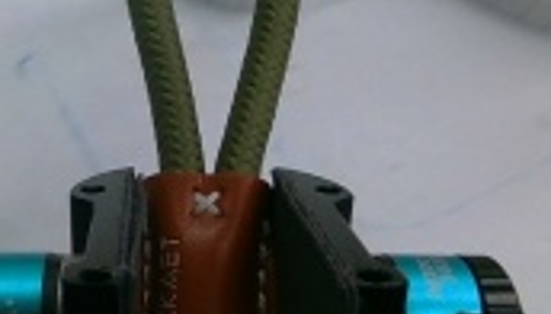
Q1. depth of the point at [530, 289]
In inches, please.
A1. 9 in

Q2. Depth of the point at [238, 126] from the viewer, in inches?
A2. 5 in

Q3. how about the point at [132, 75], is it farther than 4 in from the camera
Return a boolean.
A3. true

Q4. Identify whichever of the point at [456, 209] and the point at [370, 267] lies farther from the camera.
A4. the point at [456, 209]

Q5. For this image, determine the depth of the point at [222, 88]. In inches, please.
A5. 9 in

